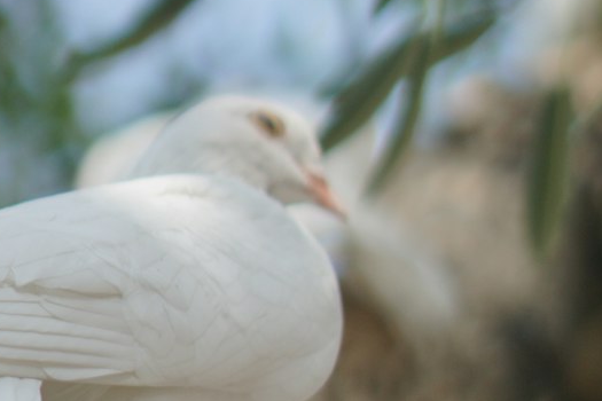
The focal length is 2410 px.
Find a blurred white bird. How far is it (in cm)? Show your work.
Pixel: (337, 232)
Edges: (117, 130), (455, 289)
Apparent size = √((455 - 117)² + (289 - 130)²) = 374 px
Physical size ≈ 12.6 cm
Depth = focal length × physical size / apparent size = 2410 × 12.6 / 374 = 81.2 cm
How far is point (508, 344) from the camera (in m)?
0.87
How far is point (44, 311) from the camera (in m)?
0.56
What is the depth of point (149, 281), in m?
0.57
